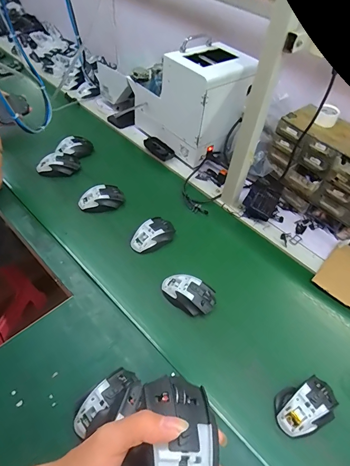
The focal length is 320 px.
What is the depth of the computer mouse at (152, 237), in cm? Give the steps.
Edge pixels: (130, 247), (171, 223)
Actual span ≈ 11.5 cm
Span in pixels = √((171 − 130)² + (247 − 223)²) = 48 px
Distance = focal length × actual span ÷ span in pixels = 320 × 11.5 ÷ 48 = 76.7 cm
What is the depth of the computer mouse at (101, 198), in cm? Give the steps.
Edge pixels: (77, 202), (124, 195)
Actual span ≈ 12.5 cm
Span in pixels = √((124 − 77)² + (202 − 195)²) = 48 px
Distance = focal length × actual span ÷ span in pixels = 320 × 12.5 ÷ 48 = 83.3 cm
